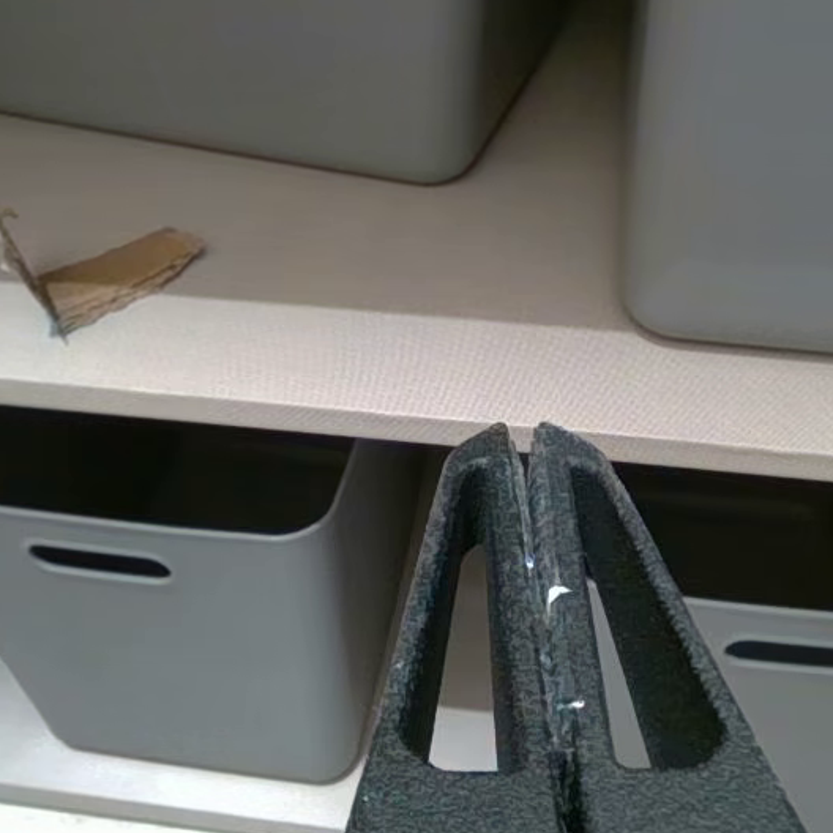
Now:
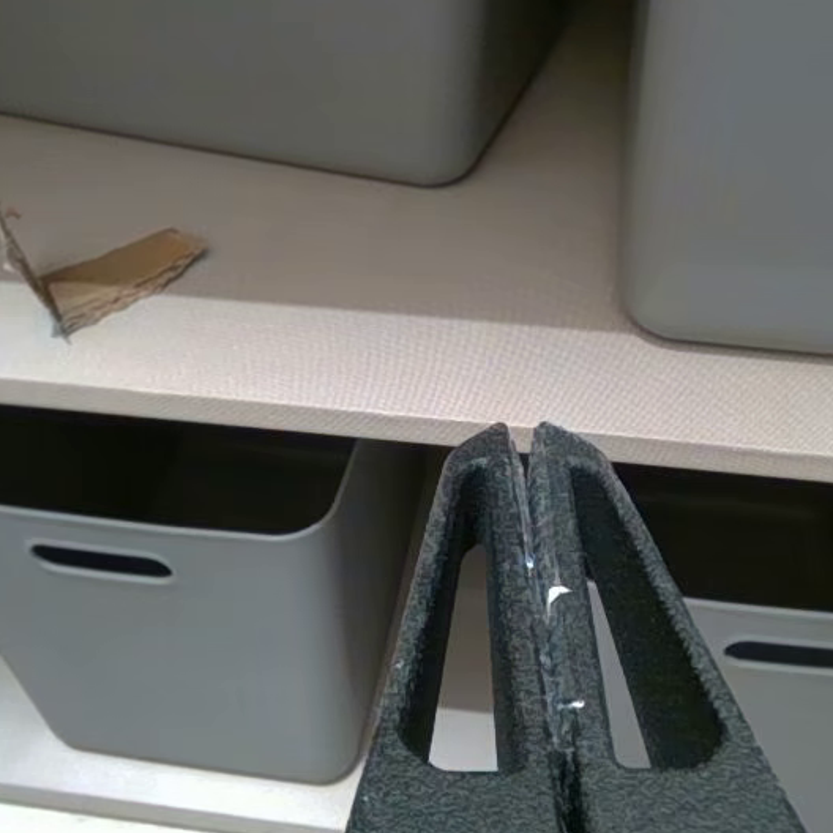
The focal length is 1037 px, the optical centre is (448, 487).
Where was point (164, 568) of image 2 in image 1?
[163, 569]
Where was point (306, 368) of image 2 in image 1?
[305, 368]
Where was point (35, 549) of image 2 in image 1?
[33, 550]
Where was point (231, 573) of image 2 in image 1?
[230, 573]
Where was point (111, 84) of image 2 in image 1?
[108, 83]
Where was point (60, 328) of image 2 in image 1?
[58, 329]
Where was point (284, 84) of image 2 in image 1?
[282, 82]
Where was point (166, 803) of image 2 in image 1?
[166, 803]
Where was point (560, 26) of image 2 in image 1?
[559, 23]
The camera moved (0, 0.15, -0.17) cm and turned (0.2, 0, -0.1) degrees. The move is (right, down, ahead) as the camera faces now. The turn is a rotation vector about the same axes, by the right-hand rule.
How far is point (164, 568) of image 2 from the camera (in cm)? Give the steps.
In image 1: (163, 569)
Lens distortion: small
With the camera's turn undone = (163, 569) rotated by (-0.2, 0, 0.1) degrees = (163, 572)
Disparity in y = 572 − 568 = 4 px, too small to triangulate
Depth ≈ 57.1 cm
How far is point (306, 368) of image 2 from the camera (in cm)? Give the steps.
In image 1: (305, 368)
Lens distortion: small
With the camera's turn undone = (305, 368) rotated by (-0.2, 0, 0.1) degrees = (305, 371)
Disparity in y = 371 − 368 = 3 px, too small to triangulate
Depth ≈ 45.2 cm
